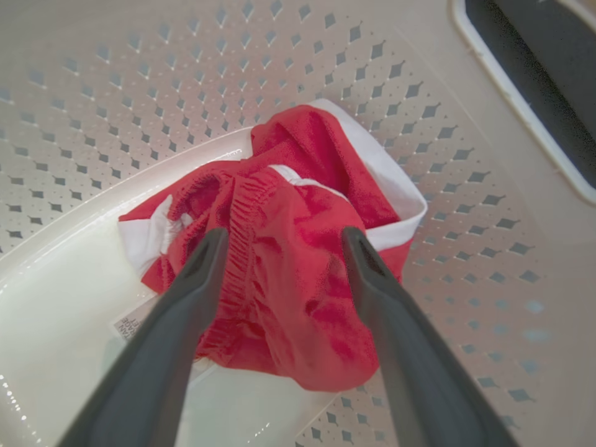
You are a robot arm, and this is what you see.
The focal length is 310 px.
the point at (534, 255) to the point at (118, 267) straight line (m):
0.230
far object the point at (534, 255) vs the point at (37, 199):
point at (37, 199)
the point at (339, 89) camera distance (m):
0.160
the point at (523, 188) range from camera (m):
0.120
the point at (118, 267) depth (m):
0.198
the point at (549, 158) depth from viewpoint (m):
0.108
